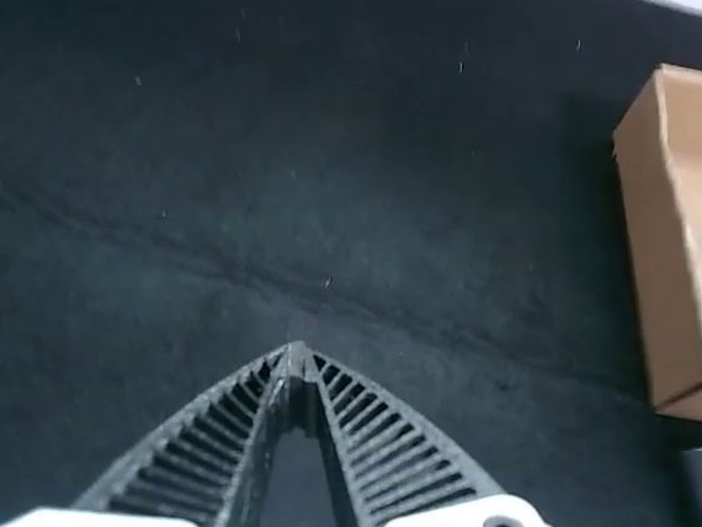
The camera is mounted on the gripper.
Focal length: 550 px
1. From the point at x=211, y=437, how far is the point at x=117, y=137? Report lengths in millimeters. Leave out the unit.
251
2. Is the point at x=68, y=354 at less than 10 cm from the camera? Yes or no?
no
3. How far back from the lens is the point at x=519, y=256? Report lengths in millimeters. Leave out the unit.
294
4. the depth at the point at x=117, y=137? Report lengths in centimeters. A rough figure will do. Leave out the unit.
31
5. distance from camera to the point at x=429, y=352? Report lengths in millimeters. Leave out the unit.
254
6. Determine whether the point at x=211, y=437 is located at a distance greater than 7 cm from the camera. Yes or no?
yes
